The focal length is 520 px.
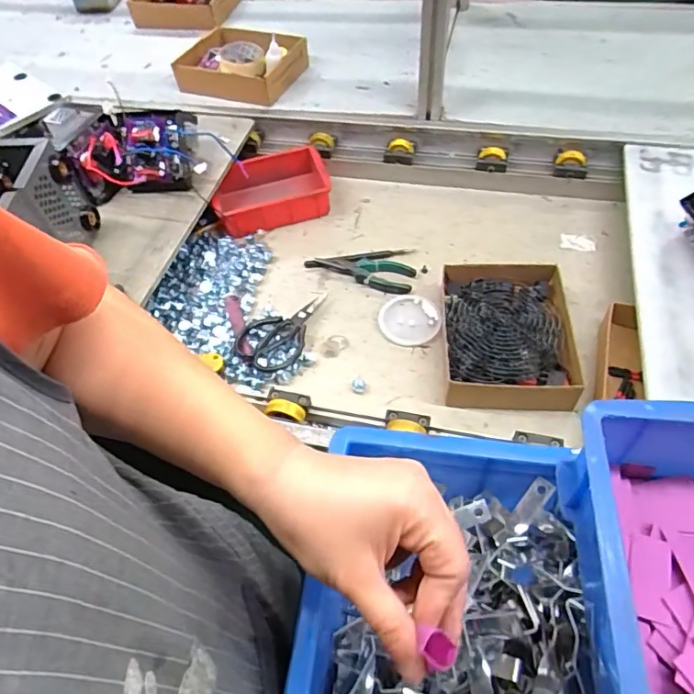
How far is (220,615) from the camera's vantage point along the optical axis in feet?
1.016

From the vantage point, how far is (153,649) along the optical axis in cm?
23.0

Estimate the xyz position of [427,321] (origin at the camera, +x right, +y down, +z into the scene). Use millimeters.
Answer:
(116, -37, 756)

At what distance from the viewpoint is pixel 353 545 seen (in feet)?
0.797

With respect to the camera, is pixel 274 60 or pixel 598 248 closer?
pixel 598 248

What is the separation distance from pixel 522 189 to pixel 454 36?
430mm

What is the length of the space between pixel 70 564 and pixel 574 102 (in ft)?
3.378

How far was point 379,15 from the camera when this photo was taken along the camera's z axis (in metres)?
1.174

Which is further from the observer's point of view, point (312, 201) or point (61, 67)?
point (61, 67)

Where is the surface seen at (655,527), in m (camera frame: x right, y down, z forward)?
(0.205, 0.120, 0.347)

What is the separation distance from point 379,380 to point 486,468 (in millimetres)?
308

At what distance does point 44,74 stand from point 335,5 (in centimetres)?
69.2

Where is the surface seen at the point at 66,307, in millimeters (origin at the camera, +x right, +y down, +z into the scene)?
(-144, -20, 268)

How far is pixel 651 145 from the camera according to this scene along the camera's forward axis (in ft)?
2.780

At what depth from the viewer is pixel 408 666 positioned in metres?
0.232

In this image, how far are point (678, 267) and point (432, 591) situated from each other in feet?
2.086

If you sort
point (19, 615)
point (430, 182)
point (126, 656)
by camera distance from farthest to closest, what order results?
point (430, 182), point (126, 656), point (19, 615)

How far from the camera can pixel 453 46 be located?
1069mm

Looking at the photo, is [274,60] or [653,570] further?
[274,60]

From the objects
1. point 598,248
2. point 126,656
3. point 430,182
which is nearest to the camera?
point 126,656

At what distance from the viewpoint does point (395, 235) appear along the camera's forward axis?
871 mm

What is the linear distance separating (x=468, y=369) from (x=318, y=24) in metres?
0.955

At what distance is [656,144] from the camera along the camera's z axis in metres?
0.845
